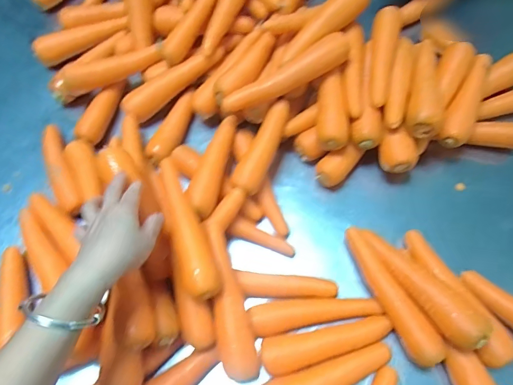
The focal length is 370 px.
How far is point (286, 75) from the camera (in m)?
0.51
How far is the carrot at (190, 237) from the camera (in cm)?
44.9
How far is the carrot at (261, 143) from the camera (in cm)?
53.1
